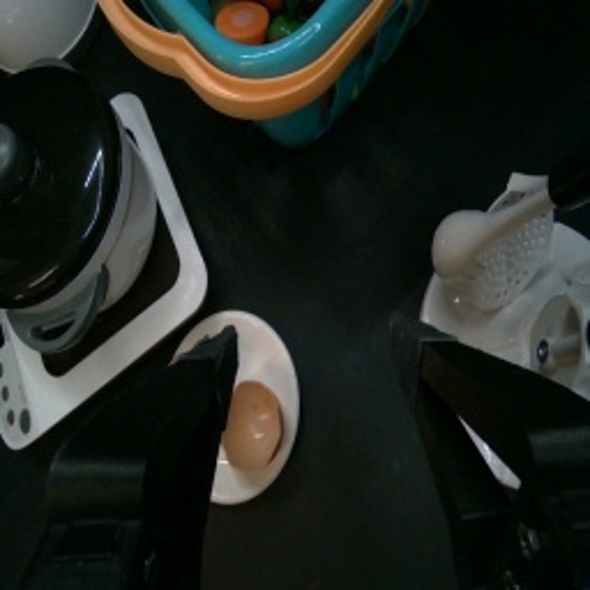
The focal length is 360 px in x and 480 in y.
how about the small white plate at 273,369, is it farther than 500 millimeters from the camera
No.
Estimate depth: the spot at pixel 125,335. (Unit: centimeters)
25.5 centimeters.
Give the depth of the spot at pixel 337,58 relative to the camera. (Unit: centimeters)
17.0 centimeters.
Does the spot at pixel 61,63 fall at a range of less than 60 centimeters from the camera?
Yes.
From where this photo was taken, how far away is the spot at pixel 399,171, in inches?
10.8 inches.
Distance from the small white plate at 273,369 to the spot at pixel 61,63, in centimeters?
21.7 centimeters.
